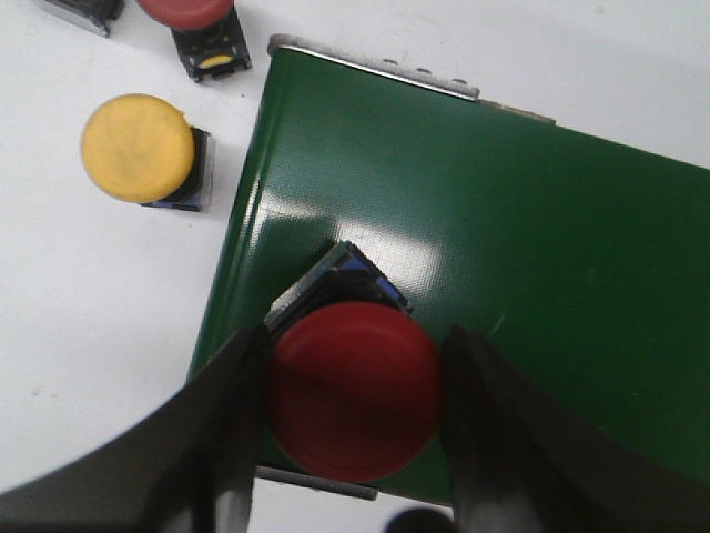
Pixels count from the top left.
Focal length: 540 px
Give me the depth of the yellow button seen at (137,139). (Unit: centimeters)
19.2 centimeters

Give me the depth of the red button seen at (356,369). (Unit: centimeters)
11.8 centimeters

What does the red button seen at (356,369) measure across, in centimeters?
3.8 centimeters

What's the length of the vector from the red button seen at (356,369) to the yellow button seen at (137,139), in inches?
4.9 inches

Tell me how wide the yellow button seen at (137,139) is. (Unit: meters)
0.038 meters

